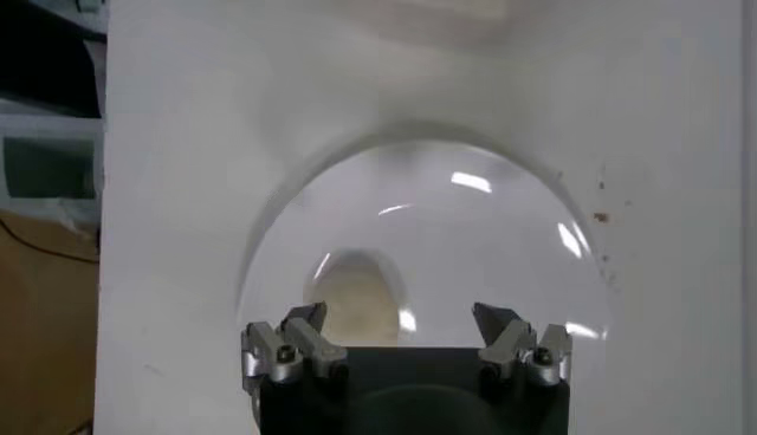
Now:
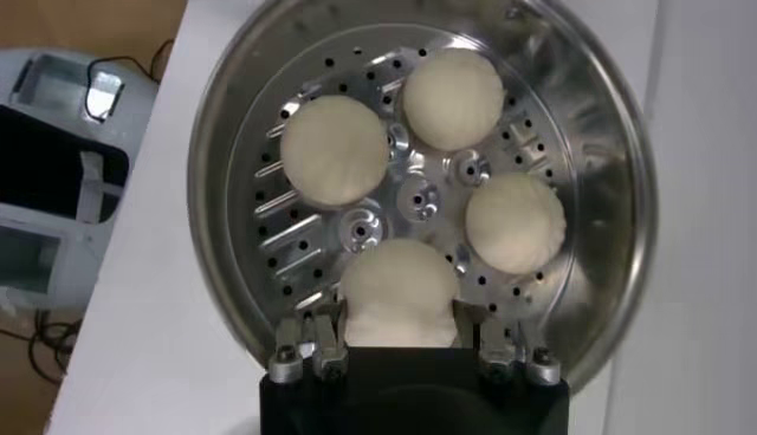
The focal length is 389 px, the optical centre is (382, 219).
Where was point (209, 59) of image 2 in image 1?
out of view
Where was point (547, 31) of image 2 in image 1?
out of view
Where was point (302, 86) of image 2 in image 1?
out of view
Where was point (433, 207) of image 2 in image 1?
out of view
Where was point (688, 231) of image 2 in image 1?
out of view
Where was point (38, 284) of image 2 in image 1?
[85, 192]
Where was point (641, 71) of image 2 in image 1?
out of view
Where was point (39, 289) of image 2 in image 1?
[87, 196]
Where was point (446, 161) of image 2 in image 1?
out of view
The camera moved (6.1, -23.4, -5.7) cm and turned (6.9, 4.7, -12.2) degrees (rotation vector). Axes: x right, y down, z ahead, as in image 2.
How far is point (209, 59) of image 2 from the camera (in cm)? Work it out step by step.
Match in image 1: out of view, so can't triangulate
Depth ≈ 42.8 cm
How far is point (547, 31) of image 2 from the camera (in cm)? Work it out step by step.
Match in image 1: out of view, so can't triangulate
Depth ≈ 27.2 cm
